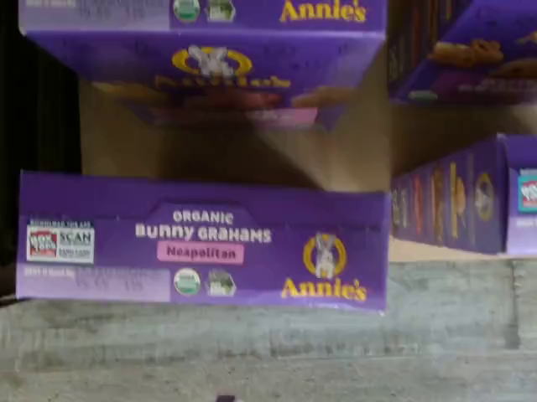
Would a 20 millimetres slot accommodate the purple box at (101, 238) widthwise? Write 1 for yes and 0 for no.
0
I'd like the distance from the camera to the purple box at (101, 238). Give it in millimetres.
185 millimetres
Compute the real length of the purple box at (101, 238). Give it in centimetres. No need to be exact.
13 centimetres
